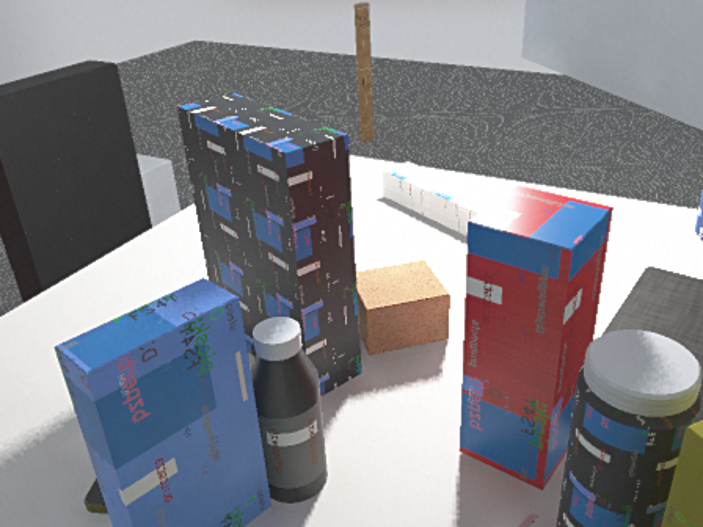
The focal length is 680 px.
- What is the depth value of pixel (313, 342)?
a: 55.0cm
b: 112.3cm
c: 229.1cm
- a: 55.0cm
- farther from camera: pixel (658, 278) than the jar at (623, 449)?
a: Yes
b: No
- a: Yes
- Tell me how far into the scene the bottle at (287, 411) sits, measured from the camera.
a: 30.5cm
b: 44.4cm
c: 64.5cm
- b: 44.4cm
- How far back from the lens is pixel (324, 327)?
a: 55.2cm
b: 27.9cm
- a: 55.2cm
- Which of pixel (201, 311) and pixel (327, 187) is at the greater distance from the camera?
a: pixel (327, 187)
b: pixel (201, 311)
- a: pixel (327, 187)
